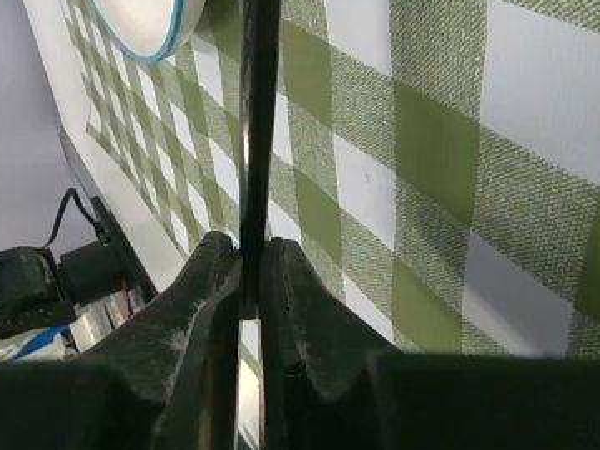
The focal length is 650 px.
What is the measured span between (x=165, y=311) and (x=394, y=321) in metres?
0.10

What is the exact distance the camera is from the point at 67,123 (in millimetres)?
787

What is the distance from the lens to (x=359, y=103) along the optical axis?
0.495 ft

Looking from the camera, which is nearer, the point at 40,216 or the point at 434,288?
the point at 434,288

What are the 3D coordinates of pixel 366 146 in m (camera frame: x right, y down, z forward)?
(0.016, -0.019, 0.155)

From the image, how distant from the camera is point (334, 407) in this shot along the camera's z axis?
0.04m

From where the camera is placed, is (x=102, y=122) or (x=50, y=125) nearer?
(x=102, y=122)

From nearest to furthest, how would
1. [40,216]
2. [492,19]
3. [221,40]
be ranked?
[492,19] < [221,40] < [40,216]

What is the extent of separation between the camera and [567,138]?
3.93 inches

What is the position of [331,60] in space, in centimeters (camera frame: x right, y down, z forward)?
(0.7, -3.9, 15.3)

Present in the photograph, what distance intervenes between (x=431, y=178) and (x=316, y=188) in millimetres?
58

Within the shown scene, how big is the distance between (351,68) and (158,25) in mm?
105

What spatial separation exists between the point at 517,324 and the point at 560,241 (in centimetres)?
2.6

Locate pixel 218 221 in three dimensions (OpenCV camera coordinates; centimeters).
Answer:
(-3.8, -0.2, 30.6)

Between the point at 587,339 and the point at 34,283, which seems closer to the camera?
the point at 587,339

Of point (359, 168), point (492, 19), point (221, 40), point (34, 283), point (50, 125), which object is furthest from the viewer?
point (50, 125)

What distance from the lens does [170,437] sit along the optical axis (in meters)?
0.05

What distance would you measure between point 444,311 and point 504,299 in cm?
2.4

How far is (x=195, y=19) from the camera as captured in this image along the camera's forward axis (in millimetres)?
180

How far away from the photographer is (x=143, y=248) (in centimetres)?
57.0

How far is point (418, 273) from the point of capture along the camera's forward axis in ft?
0.52

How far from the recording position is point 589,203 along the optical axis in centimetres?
10.2
